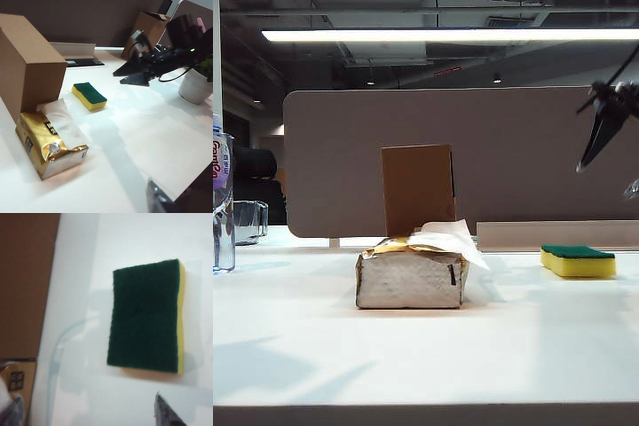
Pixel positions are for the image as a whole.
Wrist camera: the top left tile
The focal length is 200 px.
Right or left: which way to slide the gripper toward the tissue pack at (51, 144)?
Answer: left
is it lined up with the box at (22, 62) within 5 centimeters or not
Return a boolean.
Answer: False
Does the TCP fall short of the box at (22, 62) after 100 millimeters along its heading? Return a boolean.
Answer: True
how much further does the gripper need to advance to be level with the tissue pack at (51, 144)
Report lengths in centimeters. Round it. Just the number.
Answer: 24
